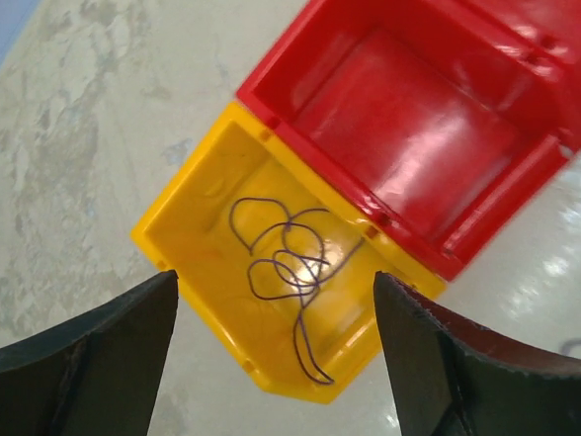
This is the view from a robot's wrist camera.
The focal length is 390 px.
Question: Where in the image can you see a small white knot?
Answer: This photo doesn't show any small white knot.

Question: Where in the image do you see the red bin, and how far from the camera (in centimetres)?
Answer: (271, 86), 25.3 cm

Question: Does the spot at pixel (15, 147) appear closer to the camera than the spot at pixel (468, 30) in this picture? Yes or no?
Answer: no

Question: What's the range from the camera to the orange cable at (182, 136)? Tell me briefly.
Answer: I can't see the orange cable here.

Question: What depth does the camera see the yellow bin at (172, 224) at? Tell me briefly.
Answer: It's roughly 28.1 cm from the lens.

